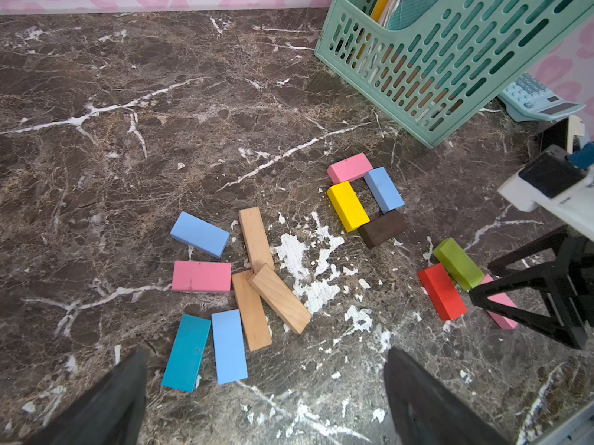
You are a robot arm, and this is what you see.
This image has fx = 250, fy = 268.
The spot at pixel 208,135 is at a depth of 33.4 centimeters.
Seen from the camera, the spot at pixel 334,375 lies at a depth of 27.3 centimeters.
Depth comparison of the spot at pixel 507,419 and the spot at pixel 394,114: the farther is the spot at pixel 394,114.
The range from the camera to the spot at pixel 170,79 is 34.9 centimeters.
